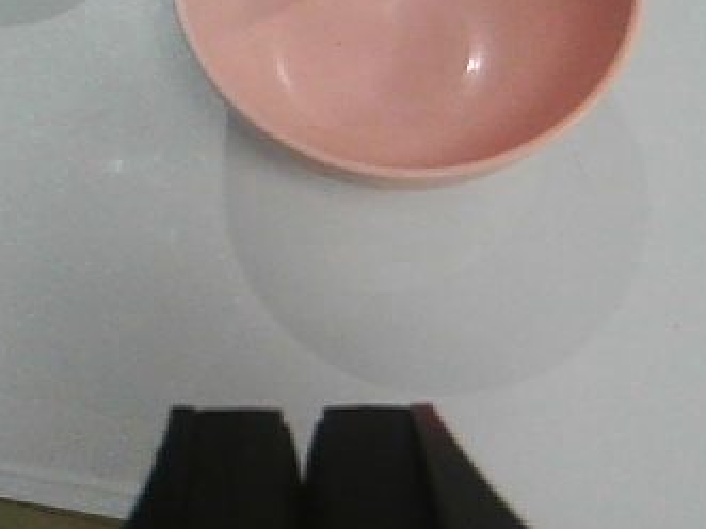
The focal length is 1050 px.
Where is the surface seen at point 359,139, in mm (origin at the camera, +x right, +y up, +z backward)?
(2, 40, -333)

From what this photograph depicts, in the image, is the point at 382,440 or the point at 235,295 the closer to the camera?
the point at 382,440

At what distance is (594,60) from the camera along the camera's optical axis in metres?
0.32

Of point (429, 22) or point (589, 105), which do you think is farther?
point (429, 22)

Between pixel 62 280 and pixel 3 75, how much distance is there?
0.245 feet

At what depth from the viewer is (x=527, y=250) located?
339 mm

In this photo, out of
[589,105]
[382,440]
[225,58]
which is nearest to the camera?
[382,440]

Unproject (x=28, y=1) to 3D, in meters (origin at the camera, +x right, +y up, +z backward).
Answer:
(-0.111, 0.090, -0.349)

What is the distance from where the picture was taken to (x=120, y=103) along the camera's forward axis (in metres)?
0.34

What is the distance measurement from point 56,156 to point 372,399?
0.419 ft

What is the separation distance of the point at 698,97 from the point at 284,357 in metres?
0.16

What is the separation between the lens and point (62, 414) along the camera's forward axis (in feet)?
1.03

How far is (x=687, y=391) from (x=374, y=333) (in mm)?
96

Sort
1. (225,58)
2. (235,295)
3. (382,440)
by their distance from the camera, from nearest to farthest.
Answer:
(382,440) → (225,58) → (235,295)

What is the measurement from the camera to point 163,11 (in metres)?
0.35

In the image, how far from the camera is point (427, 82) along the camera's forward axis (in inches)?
13.31

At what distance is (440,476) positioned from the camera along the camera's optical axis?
9.7cm

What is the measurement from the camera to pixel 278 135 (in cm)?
28.0

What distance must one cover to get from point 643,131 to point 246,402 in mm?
158

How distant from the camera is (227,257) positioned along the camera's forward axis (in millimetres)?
331

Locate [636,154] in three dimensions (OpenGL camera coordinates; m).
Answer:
(0.093, 0.036, -0.350)

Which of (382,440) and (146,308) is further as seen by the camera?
(146,308)

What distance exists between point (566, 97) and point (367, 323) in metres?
0.09
